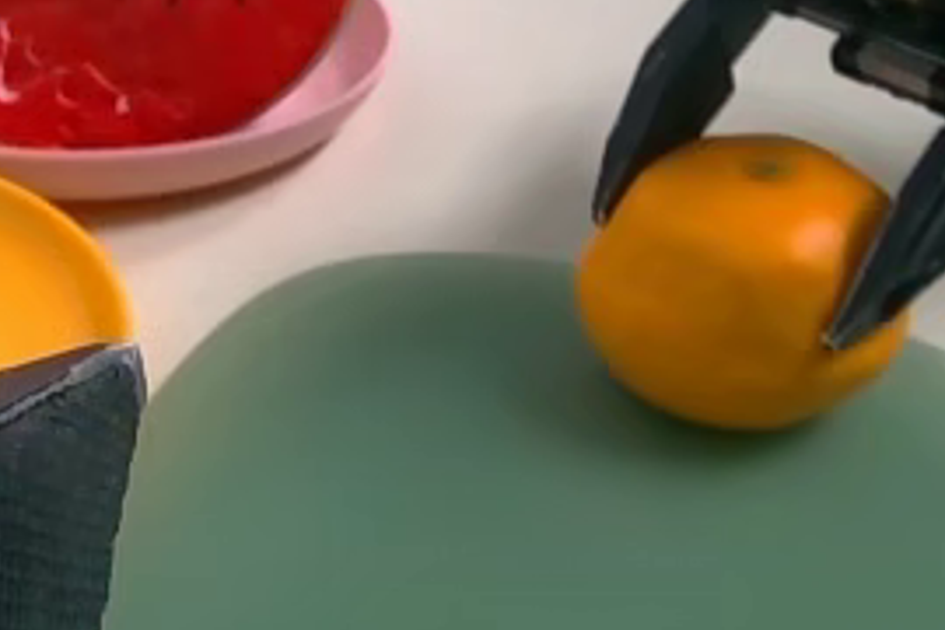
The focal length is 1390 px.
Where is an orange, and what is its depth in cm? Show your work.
Location: (712, 281)
Edges: (742, 138), (742, 428)
Size in the image = 428 - 138 = 290 px
Physical size ≈ 6.3 cm
Distance from the camera = focal length · physical size / size in the image = 1390 · 6.3 / 290 = 30.2 cm
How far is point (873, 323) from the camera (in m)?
0.286
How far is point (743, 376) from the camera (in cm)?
28.6
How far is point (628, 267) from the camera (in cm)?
28.7
